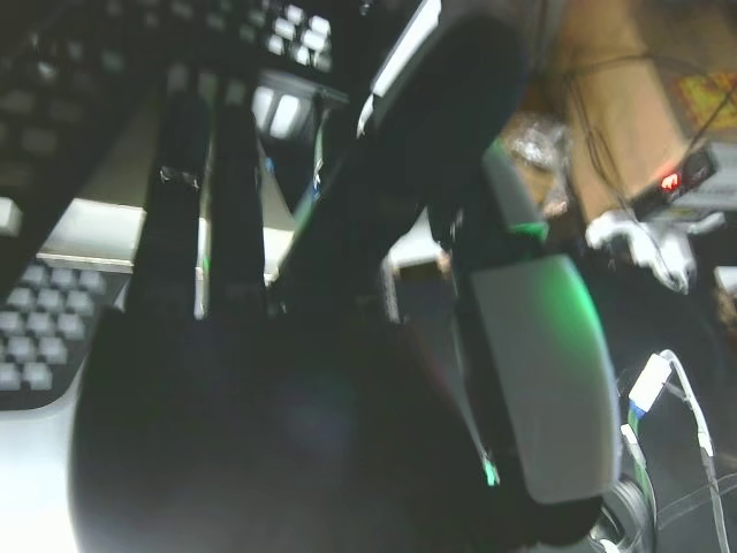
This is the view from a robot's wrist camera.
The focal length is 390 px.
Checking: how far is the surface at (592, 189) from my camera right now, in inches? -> Somewhere near 33.6 inches.
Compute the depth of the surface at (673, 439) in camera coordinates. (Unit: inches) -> The camera is 32.3 inches from the surface at (673, 439).
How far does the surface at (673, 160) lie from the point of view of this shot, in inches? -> The camera is 24.4 inches from the surface at (673, 160).
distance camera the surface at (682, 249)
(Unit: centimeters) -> About 80.6 centimeters from the camera.
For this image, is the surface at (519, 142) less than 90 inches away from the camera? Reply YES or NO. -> YES.
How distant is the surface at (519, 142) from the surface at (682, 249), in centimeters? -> About 44.3 centimeters.
